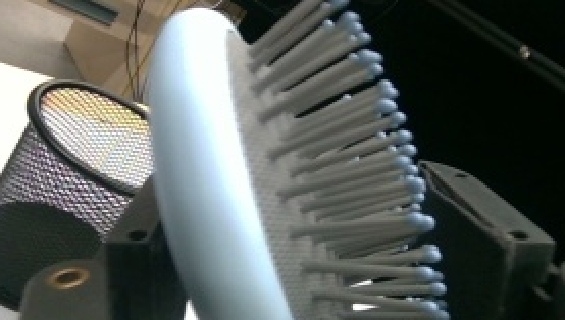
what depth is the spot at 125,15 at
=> 4.8 feet
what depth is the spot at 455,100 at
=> 4.0 feet
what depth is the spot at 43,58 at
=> 5.7 feet
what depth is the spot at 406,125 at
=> 4.4 feet
